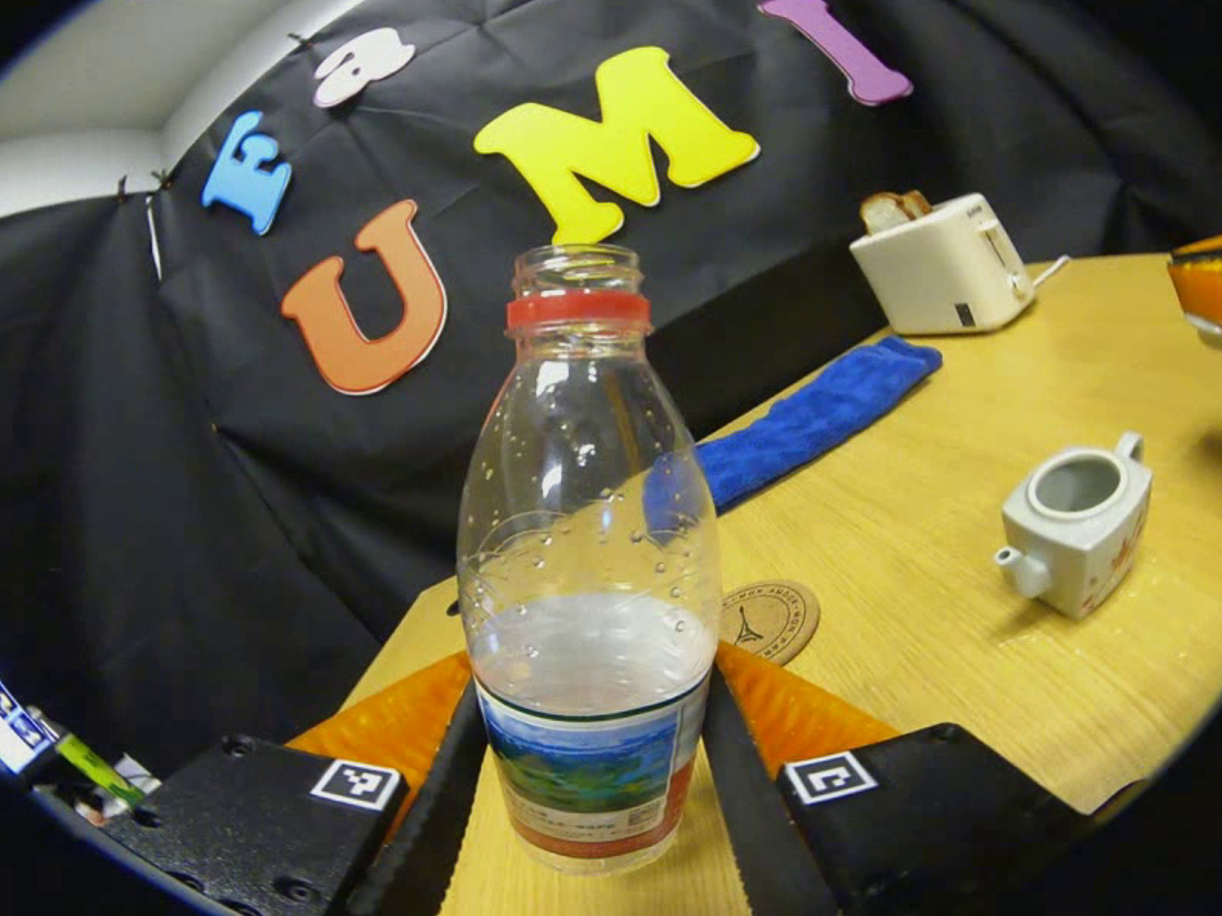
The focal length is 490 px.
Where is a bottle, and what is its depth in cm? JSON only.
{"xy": [592, 587], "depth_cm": 8.6}
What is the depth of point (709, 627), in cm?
9.6
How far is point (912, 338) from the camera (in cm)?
52.9
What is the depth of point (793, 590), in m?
0.255
